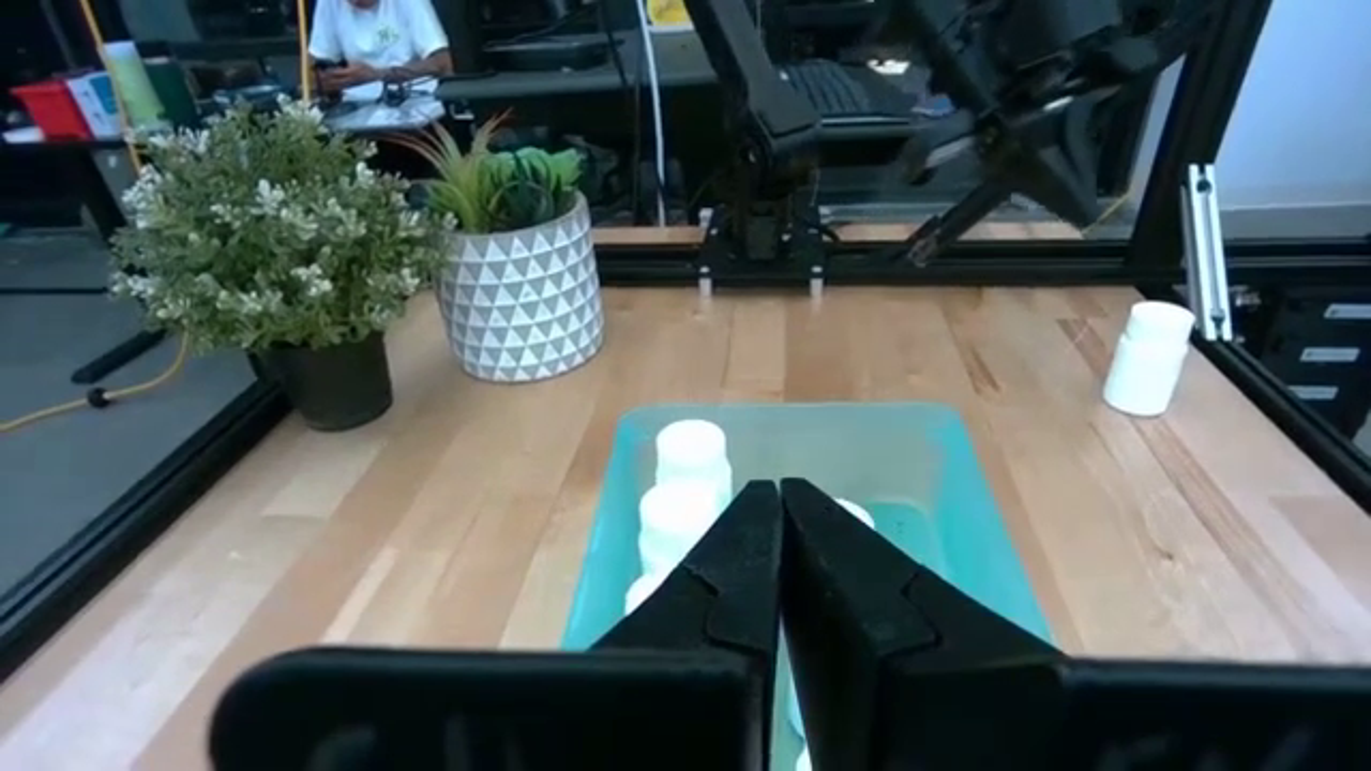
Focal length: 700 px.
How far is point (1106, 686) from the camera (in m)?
0.034
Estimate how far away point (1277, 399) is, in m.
0.485
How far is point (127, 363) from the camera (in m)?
2.616
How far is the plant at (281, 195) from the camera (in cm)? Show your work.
True size ≈ 14.5 cm
Opposite edges: (281, 106), (281, 343)
Size in the image = 343 − 106 = 237 px
Distance = focal length × true size / size in the image = 700 × 14.5 / 237 = 42.8 cm
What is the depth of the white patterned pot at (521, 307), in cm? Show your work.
True size ≈ 12.5 cm
Opposite edges: (443, 319), (596, 278)
Size in the image = √((596 − 443)² + (319 − 278)²) = 158 px
Distance = focal length × true size / size in the image = 700 × 12.5 / 158 = 55.4 cm
